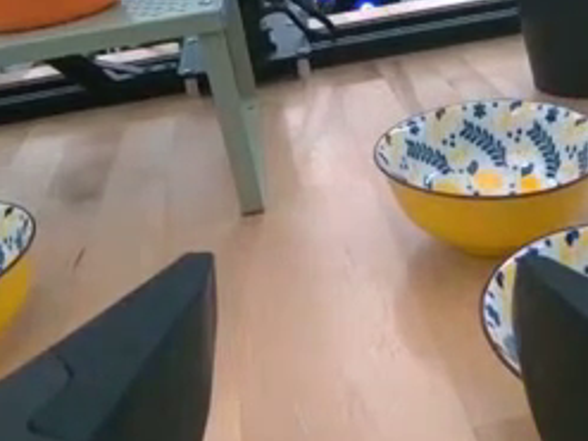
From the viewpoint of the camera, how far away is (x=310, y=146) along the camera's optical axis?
647mm

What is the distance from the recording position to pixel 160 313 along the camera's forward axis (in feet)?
0.275

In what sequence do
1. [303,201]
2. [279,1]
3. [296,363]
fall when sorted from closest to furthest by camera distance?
1. [296,363]
2. [303,201]
3. [279,1]

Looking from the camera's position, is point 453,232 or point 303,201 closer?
point 453,232

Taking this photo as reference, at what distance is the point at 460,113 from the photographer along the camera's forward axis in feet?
1.652

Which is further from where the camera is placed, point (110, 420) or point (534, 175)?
point (534, 175)

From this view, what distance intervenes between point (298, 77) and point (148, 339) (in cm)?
75.4

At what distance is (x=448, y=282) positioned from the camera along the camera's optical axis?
1.463ft

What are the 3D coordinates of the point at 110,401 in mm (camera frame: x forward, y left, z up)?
(66, 16, -15)

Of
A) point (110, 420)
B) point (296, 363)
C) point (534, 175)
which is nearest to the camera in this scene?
point (110, 420)

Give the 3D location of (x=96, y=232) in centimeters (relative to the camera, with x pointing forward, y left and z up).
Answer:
(57.1, 14.7, -0.8)

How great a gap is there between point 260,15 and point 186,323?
0.692 m

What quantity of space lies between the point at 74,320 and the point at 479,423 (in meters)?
0.249

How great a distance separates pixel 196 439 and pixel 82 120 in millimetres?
748

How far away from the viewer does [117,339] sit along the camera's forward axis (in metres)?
0.077

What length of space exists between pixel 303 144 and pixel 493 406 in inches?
13.58

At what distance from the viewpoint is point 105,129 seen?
29.91 inches

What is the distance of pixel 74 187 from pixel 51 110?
0.740 ft

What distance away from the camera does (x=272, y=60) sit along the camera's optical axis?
81.5cm

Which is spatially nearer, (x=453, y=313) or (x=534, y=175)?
(x=453, y=313)

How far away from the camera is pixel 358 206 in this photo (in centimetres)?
54.2

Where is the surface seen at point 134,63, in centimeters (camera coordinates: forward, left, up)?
(86.1, 18.1, 17.9)

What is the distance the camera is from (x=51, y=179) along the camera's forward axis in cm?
67.2
